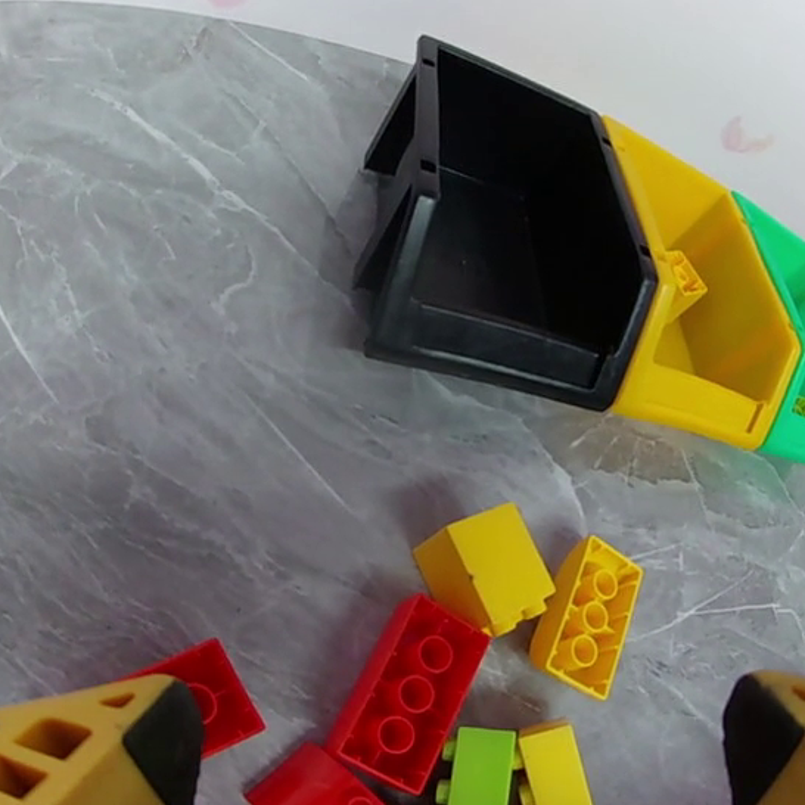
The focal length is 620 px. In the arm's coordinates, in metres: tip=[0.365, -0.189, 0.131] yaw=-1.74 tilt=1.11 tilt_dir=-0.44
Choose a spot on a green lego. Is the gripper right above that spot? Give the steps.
Green lego: at (476, 792)
Spot straight below the gripper: (298, 730)
Offset right in the picture ≈ 0.052 m
Offset up in the picture ≈ -0.020 m
Picture right, in the arm's axes = (cos(yaw), sin(yaw)) = (cos(-1.74), sin(-1.74)) = (-0.168, -0.986)
Picture up, in the arm's axes = (-sin(yaw), cos(yaw)) = (0.986, -0.168)
Move = offset right × picture right + offset up × picture up = 0.052 × (-0.168, -0.986) + (-0.020) × (0.986, -0.168) = (-0.028, -0.048) m
New position = tip + move = (0.365, -0.189) + (-0.028, -0.048) = (0.337, -0.237) m
Length of the move = √((-0.028)² + (-0.048)²) = 0.056 m
Lined up (within 0.02 m)? 0.056 ≥ 0.02, so no
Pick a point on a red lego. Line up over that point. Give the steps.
Red lego: at (391, 729)
Spot straight below the gripper: (298, 730)
Offset right in the picture ≈ 0.027 m
Offset up in the picture ≈ 0.003 m
Picture right, in the arm's axes = (cos(yaw), sin(yaw)) = (cos(-1.74), sin(-1.74)) = (-0.168, -0.986)
Picture up, in the arm's axes = (-sin(yaw), cos(yaw)) = (0.986, -0.168)
Move = offset right × picture right + offset up × picture up = 0.027 × (-0.168, -0.986) + 0.003 × (0.986, -0.168) = (-0.002, -0.027) m
New position = tip + move = (0.365, -0.189) + (-0.002, -0.027) = (0.363, -0.216) m
Length of the move = √((-0.002)² + (-0.027)²) = 0.027 m
Lined up before moving (within 0.02 m)? 0.027 ≥ 0.02, so no
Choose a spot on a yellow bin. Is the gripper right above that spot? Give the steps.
Yellow bin: at (714, 359)
Spot straight below the gripper: (298, 730)
Offset right in the picture ≈ 0.230 m
Offset up in the picture ≈ 0.220 m
Picture right, in the arm's axes = (cos(yaw), sin(yaw)) = (cos(-1.74), sin(-1.74)) = (-0.168, -0.986)
Picture up, in the arm's axes = (-sin(yaw), cos(yaw)) = (0.986, -0.168)
Move = offset right × picture right + offset up × picture up = 0.230 × (-0.168, -0.986) + 0.220 × (0.986, -0.168) = (0.178, -0.264) m
New position = tip + move = (0.365, -0.189) + (0.178, -0.264) = (0.543, -0.453) m
Length of the move = √(0.178² + (-0.264)²) = 0.318 m
Lined up (within 0.02 m)? 0.318 ≥ 0.02, so no
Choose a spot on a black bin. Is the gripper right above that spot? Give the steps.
Black bin: at (506, 269)
Spot straight below the gripper: (298, 730)
Offset right in the picture ≈ 0.086 m
Offset up in the picture ≈ 0.242 m
Picture right, in the arm's axes = (cos(yaw), sin(yaw)) = (cos(-1.74), sin(-1.74)) = (-0.168, -0.986)
Picture up, in the arm's axes = (-sin(yaw), cos(yaw)) = (0.986, -0.168)
Move = offset right × picture right + offset up × picture up = 0.086 × (-0.168, -0.986) + 0.242 × (0.986, -0.168) = (0.224, -0.125) m
New position = tip + move = (0.365, -0.189) + (0.224, -0.125) = (0.589, -0.314) m
Length of the move = √(0.224² + (-0.125)²) = 0.257 m
Lined up (within 0.02 m)? 0.257 ≥ 0.02, so no
